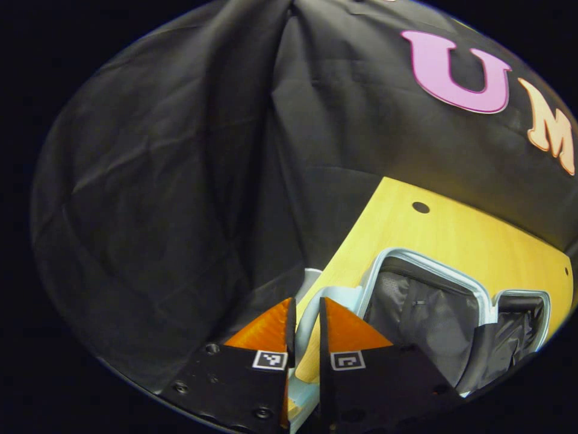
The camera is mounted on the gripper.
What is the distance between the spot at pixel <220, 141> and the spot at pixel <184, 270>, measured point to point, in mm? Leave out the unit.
391
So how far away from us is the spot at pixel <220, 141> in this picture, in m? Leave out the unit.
0.429
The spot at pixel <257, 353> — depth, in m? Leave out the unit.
0.061
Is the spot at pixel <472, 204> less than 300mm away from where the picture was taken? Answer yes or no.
No.
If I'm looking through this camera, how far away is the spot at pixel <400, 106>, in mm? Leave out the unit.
393
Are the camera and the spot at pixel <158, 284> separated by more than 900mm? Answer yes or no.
No.
